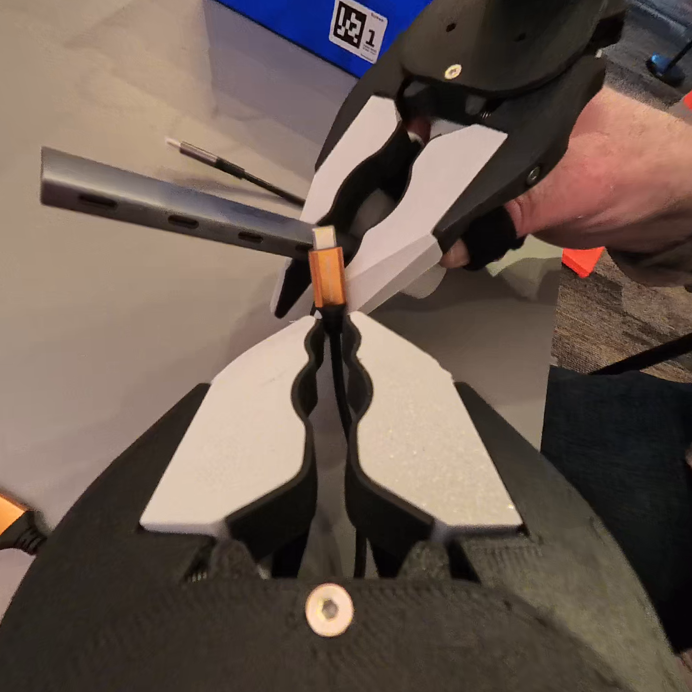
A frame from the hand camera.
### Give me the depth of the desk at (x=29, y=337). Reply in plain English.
Maybe 164 mm.

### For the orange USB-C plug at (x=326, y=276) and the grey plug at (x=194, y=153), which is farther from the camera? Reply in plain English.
The grey plug is the more distant one.

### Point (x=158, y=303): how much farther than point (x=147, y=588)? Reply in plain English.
It's 133 mm farther away.

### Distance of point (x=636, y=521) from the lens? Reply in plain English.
I'd say 250 mm.

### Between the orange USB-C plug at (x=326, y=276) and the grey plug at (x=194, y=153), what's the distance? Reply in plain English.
Roughly 150 mm.

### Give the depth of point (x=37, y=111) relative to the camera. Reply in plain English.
Depth: 213 mm.

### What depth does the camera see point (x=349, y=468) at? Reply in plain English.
It's about 74 mm away.

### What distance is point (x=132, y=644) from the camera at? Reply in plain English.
The camera is 45 mm from point (x=132, y=644).

